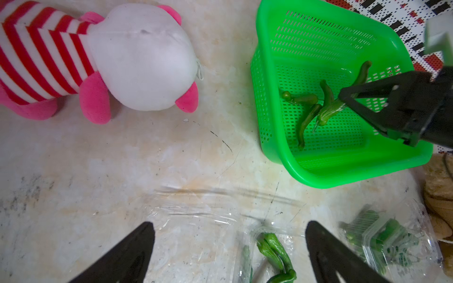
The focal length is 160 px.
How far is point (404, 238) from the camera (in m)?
0.278
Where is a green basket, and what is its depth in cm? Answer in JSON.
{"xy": [316, 39], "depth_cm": 31.0}
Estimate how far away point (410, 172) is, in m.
0.438
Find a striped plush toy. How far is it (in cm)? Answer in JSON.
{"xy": [129, 53], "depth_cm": 15.9}
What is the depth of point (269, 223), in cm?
26.4
